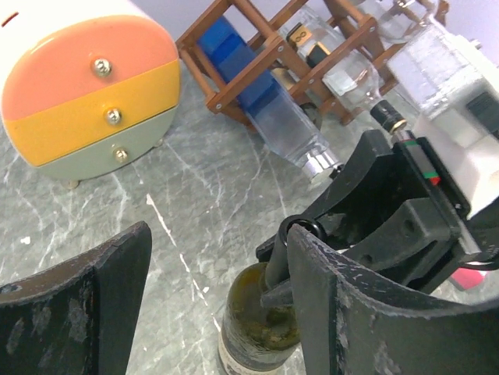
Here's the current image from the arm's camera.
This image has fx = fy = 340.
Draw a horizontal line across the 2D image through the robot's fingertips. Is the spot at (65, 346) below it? yes
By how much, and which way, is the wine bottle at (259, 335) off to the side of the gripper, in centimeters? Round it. 3 to the right
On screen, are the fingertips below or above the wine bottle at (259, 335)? above
